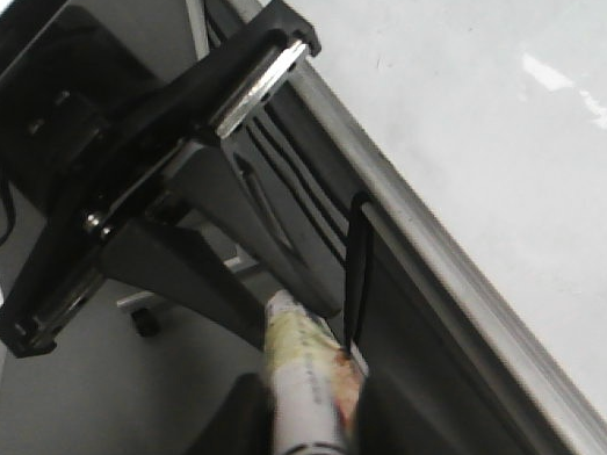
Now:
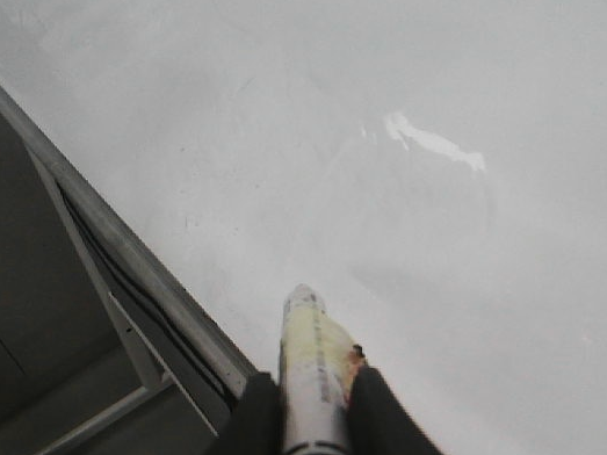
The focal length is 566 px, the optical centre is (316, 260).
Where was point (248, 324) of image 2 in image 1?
[430, 167]
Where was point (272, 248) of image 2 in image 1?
[474, 94]
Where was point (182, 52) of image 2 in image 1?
out of view
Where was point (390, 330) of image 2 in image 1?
[597, 183]
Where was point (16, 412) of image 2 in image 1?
hidden
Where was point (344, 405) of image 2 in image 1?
on the gripper
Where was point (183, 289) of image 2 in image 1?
[362, 130]
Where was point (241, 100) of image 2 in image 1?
out of view
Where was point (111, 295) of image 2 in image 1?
hidden
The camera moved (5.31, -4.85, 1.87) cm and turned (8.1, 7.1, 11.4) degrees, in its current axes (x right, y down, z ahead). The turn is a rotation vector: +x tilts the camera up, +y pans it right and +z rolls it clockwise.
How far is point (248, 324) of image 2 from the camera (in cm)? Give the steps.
In image 1: (430, 167)
Lens distortion: small
Corrected for the turn = (430, 167) rotated by (-8.1, -7.1, -11.4) degrees = (346, 235)
Shift in x = 346 - 248 = 98 px
Pixels from centre = 346 - 316 = 30 px
Depth = (focal length * move right - pixels from centre * move ahead) / shift = (566 * 5.31 - 30 * 1.87) / 98 = (3005.46 - 56.1) / 98 = 2949.36 / 98 = 30.1 cm
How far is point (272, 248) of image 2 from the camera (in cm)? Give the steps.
In image 1: (474, 94)
Lens distortion: small
Corrected for the turn = (474, 94) rotated by (-8.1, -7.1, -11.4) degrees = (371, 161)
Shift in x = 371 - 272 = 99 px
Pixels from centre = 371 - 316 = 55 px
Depth = (focal length * move right - pixels from centre * move ahead) / shift = (566 * 5.31 - 55 * 1.87) / 99 = (3005.46 - 102.85) / 99 = 2902.61 / 99 = 29.3 cm
